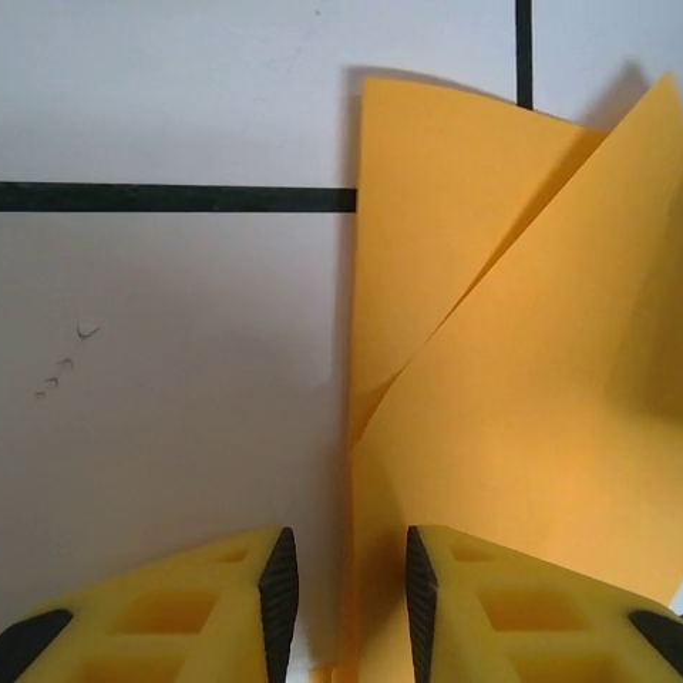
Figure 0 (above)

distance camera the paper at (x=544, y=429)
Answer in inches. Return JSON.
{"answer_in": 4.4}

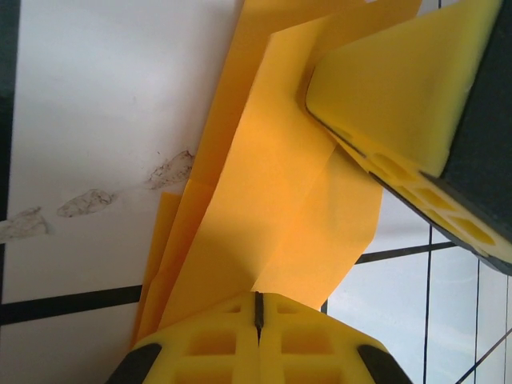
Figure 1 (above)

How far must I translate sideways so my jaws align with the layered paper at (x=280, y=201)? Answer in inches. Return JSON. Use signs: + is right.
{"right_in": 0.2}

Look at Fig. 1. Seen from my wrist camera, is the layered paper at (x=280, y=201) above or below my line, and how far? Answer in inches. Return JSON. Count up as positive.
{"up_in": 1.2}

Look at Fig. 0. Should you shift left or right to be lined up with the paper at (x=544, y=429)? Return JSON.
{"answer": "right"}

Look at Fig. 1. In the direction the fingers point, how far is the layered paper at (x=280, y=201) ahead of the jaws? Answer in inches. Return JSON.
{"answer_in": 0.5}

